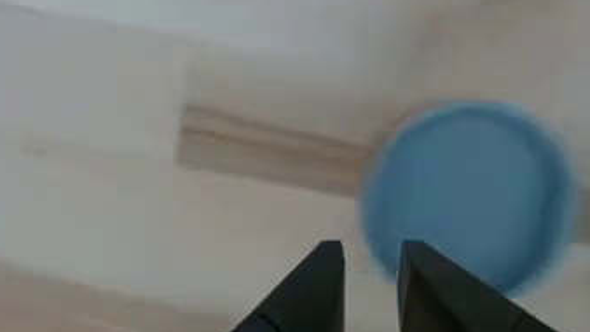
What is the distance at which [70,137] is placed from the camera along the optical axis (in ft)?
0.709

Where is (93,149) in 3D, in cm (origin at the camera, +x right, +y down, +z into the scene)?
(-7.5, -0.6, 21.6)

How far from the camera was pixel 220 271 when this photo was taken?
0.723ft

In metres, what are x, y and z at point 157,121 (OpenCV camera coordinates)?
(-0.050, -0.016, 0.212)

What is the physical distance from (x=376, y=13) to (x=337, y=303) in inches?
5.47

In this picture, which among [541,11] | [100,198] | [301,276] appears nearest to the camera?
[301,276]

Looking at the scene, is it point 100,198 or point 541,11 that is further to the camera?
point 100,198

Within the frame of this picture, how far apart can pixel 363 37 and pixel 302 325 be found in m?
0.146

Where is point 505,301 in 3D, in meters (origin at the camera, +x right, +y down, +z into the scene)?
(0.029, 0.019, 0.078)

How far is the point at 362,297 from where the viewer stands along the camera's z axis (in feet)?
0.712

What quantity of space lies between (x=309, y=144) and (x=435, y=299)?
0.435 feet

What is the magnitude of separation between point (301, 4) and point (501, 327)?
153mm

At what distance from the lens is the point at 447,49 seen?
0.197 metres

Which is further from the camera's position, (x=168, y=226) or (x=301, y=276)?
(x=168, y=226)

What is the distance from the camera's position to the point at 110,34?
0.681ft

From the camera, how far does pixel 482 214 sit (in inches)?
8.08

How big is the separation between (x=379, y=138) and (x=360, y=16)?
0.044 m

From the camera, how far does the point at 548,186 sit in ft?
0.658

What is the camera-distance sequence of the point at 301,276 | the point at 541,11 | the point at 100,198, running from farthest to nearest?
the point at 100,198, the point at 541,11, the point at 301,276

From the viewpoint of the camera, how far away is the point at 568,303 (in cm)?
21.0

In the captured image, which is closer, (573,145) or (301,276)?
(301,276)

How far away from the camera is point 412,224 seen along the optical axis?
20.9 cm

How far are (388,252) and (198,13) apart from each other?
0.364 feet
